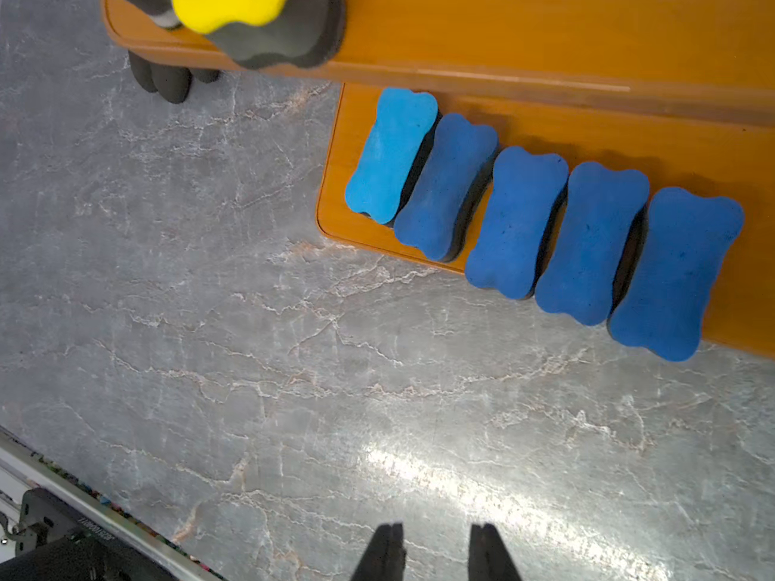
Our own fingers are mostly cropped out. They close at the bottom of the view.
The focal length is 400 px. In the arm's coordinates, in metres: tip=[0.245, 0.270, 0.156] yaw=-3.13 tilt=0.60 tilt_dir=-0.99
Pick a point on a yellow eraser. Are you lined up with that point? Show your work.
Yellow eraser: pixel (215, 0)
Going straight down, the gripper lands at: (520, 424)
Error right in the image ≈ -0.050 m
Error up in the image ≈ 0.124 m
Image right, in the arm's axes = (cos(yaw), sin(yaw)) = (cos(-3.13), sin(-3.13)) = (-1.000, -0.012)
Image up, in the arm's axes = (-sin(yaw), cos(yaw)) = (0.012, -1.000)
Move = error right × image right + error up × image up = -0.050 × (-1.000, -0.012) + 0.124 × (0.012, -1.000) = (0.051, -0.123) m
New position = tip + move = (0.245, 0.270) + (0.051, -0.123) = (0.296, 0.147) m
Distance to move = √(0.051² + (-0.123)²) = 0.133 m
Lined up (within 0.02 m)? 0.133 ≥ 0.02, so no
